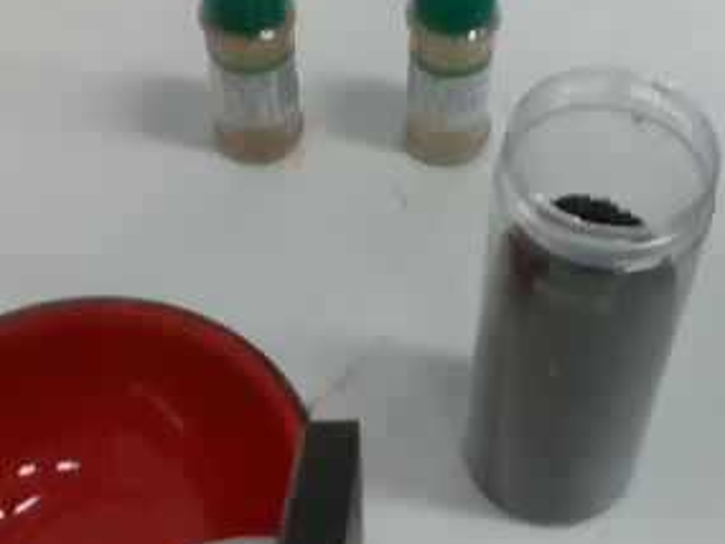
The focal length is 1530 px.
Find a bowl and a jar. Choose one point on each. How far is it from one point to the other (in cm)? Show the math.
Bowl: at (54, 479), depth ≈ 54.5 cm
Jar: at (588, 296), depth ≈ 43.5 cm
Difference across the image ≈ 19.0 cm
Depth difference = 54.5 - 43.5 = 11.0 cm
Distance = √(difference across the image² + depth difference²) = √(19.0² + 11.0²) = 22.0 cm
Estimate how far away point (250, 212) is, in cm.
63.3
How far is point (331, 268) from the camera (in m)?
0.62
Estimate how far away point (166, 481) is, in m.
0.55
